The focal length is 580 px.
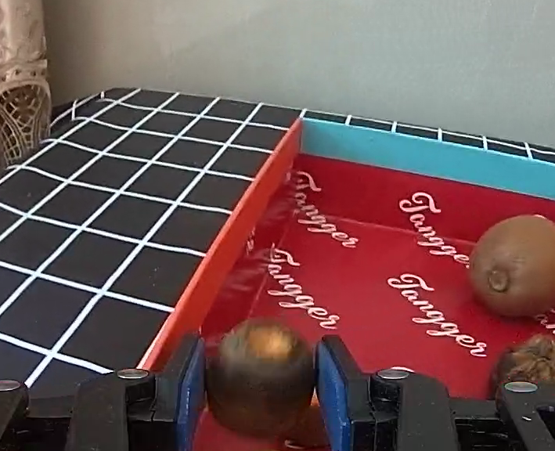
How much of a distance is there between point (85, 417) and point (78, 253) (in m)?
0.219

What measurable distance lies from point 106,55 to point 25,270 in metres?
0.351

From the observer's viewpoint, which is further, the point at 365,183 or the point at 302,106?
the point at 302,106

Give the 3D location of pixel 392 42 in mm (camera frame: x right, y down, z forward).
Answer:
(102, -160, 491)

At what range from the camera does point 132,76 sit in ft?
1.851

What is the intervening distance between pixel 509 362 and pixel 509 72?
0.344m

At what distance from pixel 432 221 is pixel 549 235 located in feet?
0.260

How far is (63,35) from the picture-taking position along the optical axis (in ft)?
1.834

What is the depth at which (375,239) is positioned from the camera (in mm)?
316

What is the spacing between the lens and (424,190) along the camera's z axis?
312mm

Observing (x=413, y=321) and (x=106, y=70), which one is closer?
(x=413, y=321)

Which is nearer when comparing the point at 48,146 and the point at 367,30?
the point at 48,146

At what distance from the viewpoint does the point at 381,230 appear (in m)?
0.323

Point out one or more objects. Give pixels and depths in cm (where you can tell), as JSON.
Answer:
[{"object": "red box", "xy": [436, 168], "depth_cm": 30.5}, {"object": "kiwi", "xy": [523, 265], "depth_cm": 24.2}, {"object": "dark brown round fruit", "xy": [258, 377], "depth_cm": 12.5}, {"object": "dark rough fruit", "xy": [543, 369]}]

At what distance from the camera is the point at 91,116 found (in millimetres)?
447

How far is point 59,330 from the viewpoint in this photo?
0.238 meters

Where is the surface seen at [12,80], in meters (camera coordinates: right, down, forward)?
(-0.252, -0.137, 0.504)

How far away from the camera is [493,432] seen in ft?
0.302
